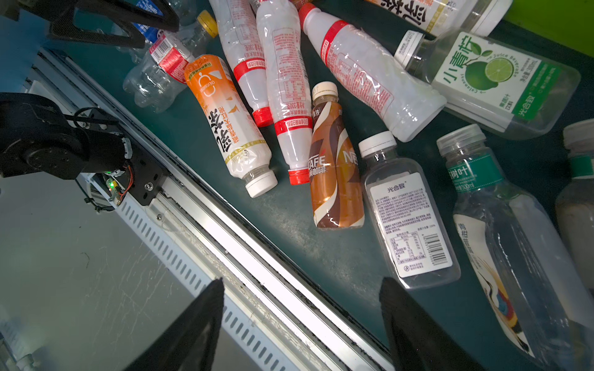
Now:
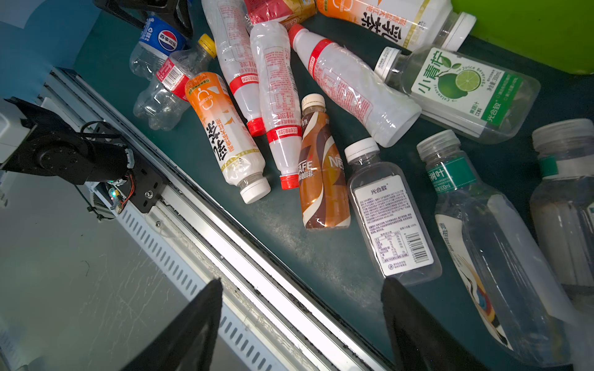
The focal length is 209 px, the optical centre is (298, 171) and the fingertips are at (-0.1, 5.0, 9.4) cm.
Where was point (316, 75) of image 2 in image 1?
[329, 61]
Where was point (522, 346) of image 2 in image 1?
[543, 352]
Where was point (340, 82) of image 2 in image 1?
[357, 69]
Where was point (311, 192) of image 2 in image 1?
[323, 189]
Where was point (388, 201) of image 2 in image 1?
[405, 200]
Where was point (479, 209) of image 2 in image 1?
[505, 211]
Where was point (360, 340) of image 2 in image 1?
[368, 337]
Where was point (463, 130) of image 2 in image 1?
[489, 125]
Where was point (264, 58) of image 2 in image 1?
[273, 41]
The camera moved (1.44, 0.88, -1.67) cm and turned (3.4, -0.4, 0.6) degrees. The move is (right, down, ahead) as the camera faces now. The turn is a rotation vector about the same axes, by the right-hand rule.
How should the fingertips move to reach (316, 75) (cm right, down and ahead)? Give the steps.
Match in image 1: (329, 61)
Lens distortion: small
Without the rotation = (329, 61) rotated by (-3.4, 0.4, -0.6) degrees = (329, 76)
Parallax in x = 329 - 316 = 13 px
Pixels from centre = 329 - 298 = 31 px
Depth = (focal length * move right - pixels from centre * move ahead) / parallax = (209 * 1.44 - 31 * (-1.67)) / 13 = (300.96 - (-51.77)) / 13 = 352.73 / 13 = 27.1 cm
Right of the camera: about 2.3 cm
Down from the camera: about -11.7 cm
From the fingertips = (right, down, depth) - fingertips = (2.3, -11.7, 27.1) - (-0.1, 5.0, 9.4) = (2.4, -16.7, 17.7) cm
If I closed now, would that point be between the fingertips? no
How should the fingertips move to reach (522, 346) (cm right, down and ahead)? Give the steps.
Match in image 1: (543, 352)
Lens distortion: small
Without the rotation = (543, 352) rotated by (-3.4, 0.4, -0.6) degrees = (562, 374)
Parallax in x = 562 - 522 = 40 px
Pixels from centre = 562 - 298 = 264 px
Depth = (focal length * move right - pixels from centre * move ahead) / parallax = (209 * 1.44 - 264 * (-1.67)) / 40 = (300.96 - (-440.88)) / 40 = 741.84 / 40 = 18.5 cm
Right of the camera: about 19.8 cm
Down from the camera: about 14.6 cm
From the fingertips = (right, down, depth) - fingertips = (19.8, 14.6, 18.5) - (-0.1, 5.0, 9.4) = (19.9, 9.6, 9.1) cm
If I closed now, would that point be between the fingertips? no
